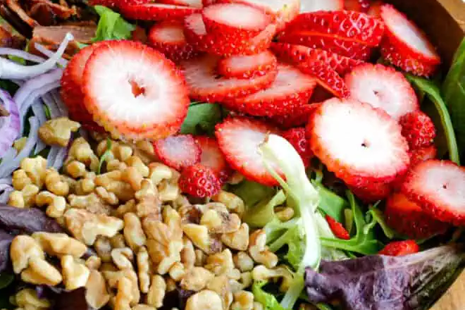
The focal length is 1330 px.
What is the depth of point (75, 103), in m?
0.604
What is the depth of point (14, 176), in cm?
56.5
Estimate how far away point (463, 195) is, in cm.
57.7
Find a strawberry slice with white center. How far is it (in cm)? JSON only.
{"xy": [134, 90], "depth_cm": 59.1}
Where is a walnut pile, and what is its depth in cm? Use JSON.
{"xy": [126, 280], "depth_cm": 52.5}
